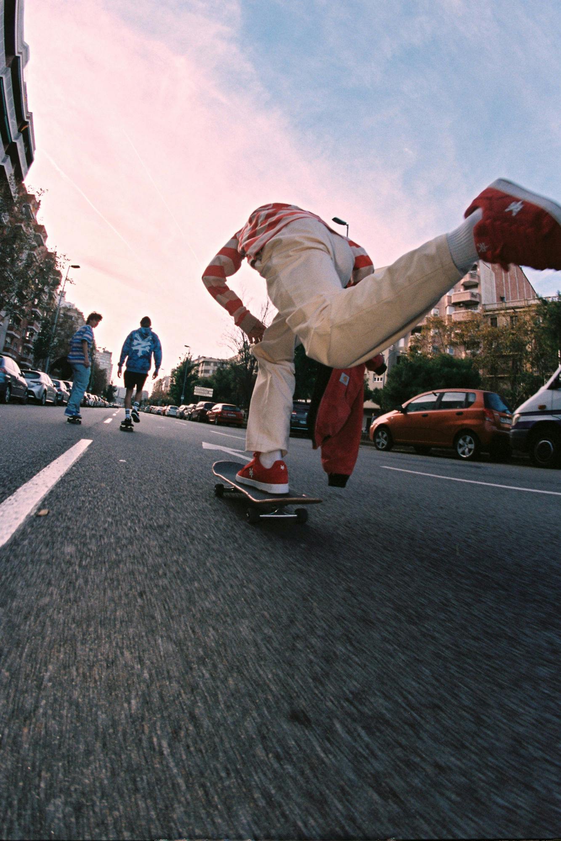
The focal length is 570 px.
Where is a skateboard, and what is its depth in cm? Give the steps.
Position in the image: (260, 497)
Edge pixels: (212, 472), (307, 517)
Apparent span = sqrt((307 - 212)**2 + (517 - 472)**2) = 105 px
Actual span ~ 48.8 cm
Distance from the camera = focal length * actual span / apparent span = 570 * 48.8 / 105 = 264.9 cm
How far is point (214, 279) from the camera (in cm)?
294.0
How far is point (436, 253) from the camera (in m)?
1.835
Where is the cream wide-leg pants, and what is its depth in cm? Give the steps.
Position in the image: (332, 313)
Edge pixels: (246, 435), (445, 236)
Apparent span = sqrt((445 - 246)**2 + (435 - 236)**2) = 281 px
Actual span ~ 104.5 cm
Distance from the camera = focal length * actual span / apparent span = 570 * 104.5 / 281 = 212.0 cm
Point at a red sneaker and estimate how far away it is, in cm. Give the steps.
Position in the image: (264, 476)
Edge pixels: (240, 470), (287, 481)
Apparent span = sqrt((287 - 240)**2 + (481 - 470)**2) = 48 px
Actual span ~ 23.6 cm
Distance from the camera = focal length * actual span / apparent span = 570 * 23.6 / 48 = 280.2 cm
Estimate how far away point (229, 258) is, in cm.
295.5
